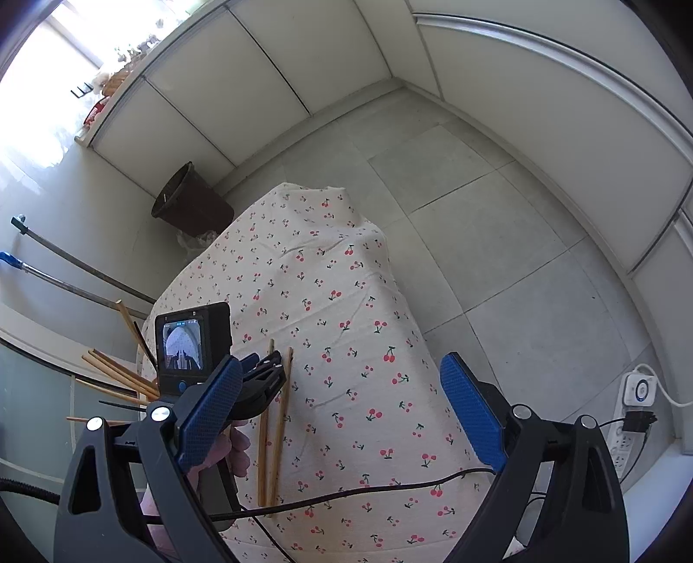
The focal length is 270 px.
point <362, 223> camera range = 46 centimeters.
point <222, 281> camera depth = 45 centimeters.
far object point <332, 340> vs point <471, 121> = Point <471, 121>.
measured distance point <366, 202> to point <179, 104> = 84 centimeters.
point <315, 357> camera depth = 31 centimeters.
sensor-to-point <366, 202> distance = 74 centimeters.
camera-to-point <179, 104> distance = 71 centimeters.
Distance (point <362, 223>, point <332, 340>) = 23 centimeters.
